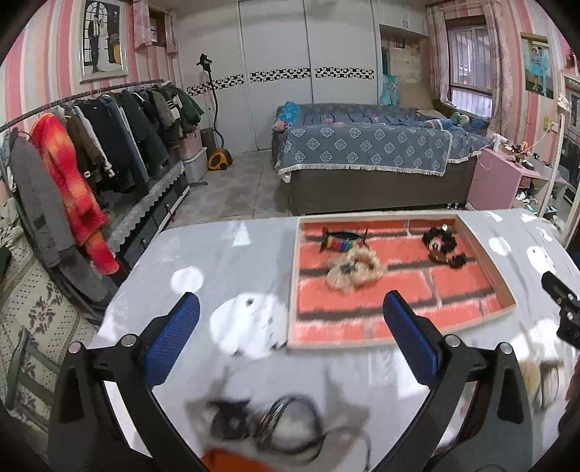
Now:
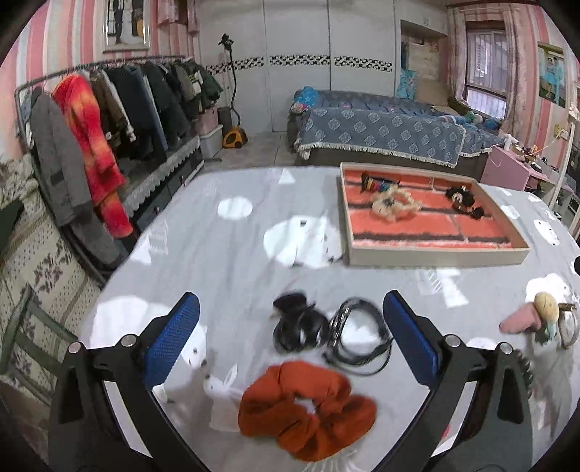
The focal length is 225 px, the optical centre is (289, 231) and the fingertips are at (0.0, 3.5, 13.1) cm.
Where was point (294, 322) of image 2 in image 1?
[227, 417]
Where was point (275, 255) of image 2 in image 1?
[219, 342]
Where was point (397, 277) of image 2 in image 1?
[345, 367]
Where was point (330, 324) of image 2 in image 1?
[260, 423]
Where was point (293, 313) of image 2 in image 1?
[226, 410]
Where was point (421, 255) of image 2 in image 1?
[371, 345]
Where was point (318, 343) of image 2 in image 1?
[250, 435]
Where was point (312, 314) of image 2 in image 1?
[243, 412]
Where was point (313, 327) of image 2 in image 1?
[245, 421]
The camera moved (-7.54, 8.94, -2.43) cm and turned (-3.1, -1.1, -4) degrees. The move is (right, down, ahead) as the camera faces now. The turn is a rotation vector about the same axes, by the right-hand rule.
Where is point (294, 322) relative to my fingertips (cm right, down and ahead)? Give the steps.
Match in image 1: (227, 417)
Lens distortion: too large to triangulate
Depth: about 18.1 cm
Right of the camera: about 0.5 cm
Down from the camera: about 7.8 cm
From the fingertips = (right, down, depth) - fingertips = (0.5, 7.8, 18.1) - (0.0, 3.5, 13.1) = (0.5, 4.3, 5.0) cm
Between the fingers? no
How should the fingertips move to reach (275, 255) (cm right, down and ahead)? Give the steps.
Match in image 1: (219, 342)
Lens distortion: too large to triangulate
Depth: about 28.5 cm
Right of the camera = (x - centre x) * depth / focal length = (275 - 289) * 28.5 / 225 = -1.8 cm
Down from the camera = (y - centre y) * depth / focal length = (255 - 231) * 28.5 / 225 = 3.0 cm
From the fingertips = (right, down, depth) - fingertips = (-1.8, 3.0, 28.5) - (0.0, 3.5, 13.1) = (-1.8, -0.5, 15.4) cm
Between the fingers? no
